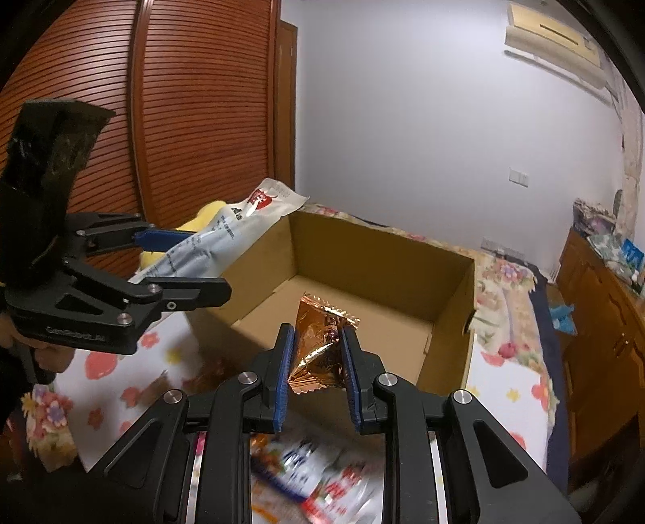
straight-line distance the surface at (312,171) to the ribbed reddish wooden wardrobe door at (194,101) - 1.594m
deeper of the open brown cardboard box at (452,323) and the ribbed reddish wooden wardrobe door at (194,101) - the ribbed reddish wooden wardrobe door
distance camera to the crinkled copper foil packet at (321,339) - 0.110m
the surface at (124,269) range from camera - 0.726m
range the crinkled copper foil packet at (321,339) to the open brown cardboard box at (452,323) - 0.221m
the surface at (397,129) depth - 1.636m
